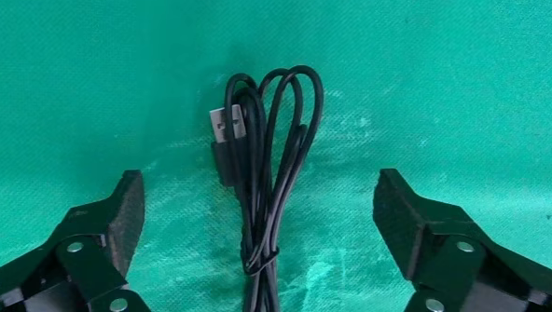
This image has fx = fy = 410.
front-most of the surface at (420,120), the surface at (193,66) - The surface at (193,66).
